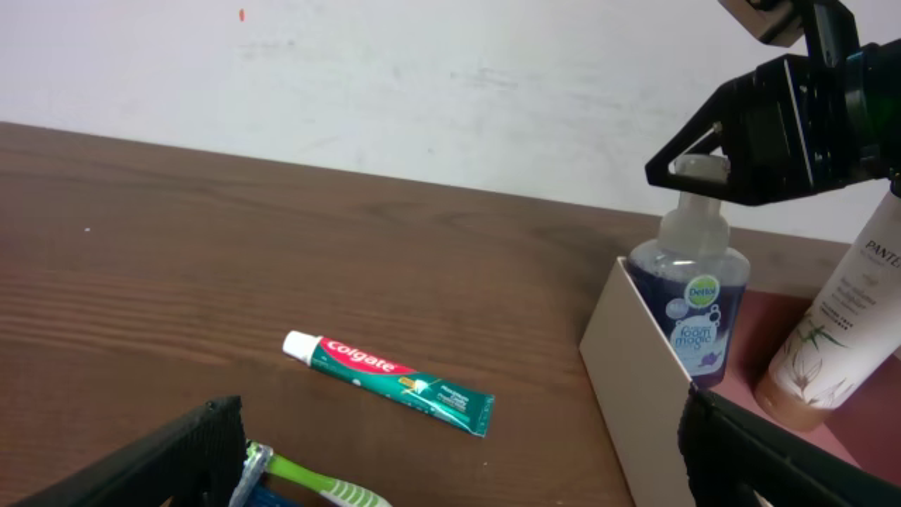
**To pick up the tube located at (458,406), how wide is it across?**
2.2 cm

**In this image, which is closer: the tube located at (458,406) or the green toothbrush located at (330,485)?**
the green toothbrush

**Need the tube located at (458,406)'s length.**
14.6 cm

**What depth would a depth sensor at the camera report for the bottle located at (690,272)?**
29.1 cm

